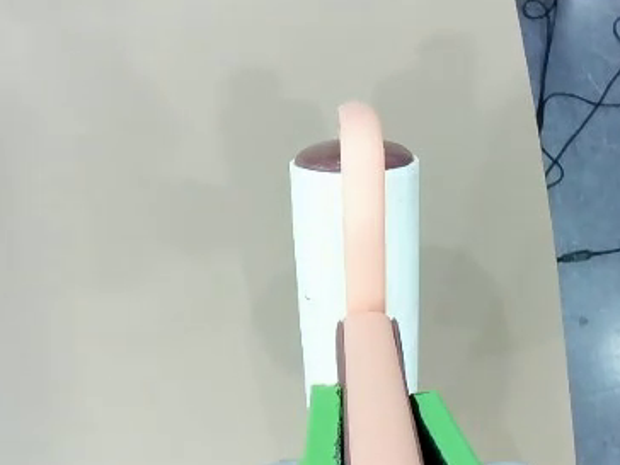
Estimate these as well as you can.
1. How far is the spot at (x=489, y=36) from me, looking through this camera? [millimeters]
roughly 278 millimeters
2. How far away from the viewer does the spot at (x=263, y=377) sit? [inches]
roughly 12.0 inches
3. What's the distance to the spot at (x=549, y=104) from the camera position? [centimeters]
roughly 113.3 centimeters
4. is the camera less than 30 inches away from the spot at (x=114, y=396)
yes
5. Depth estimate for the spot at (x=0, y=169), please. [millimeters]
roughly 332 millimeters
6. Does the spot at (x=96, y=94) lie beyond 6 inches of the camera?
yes
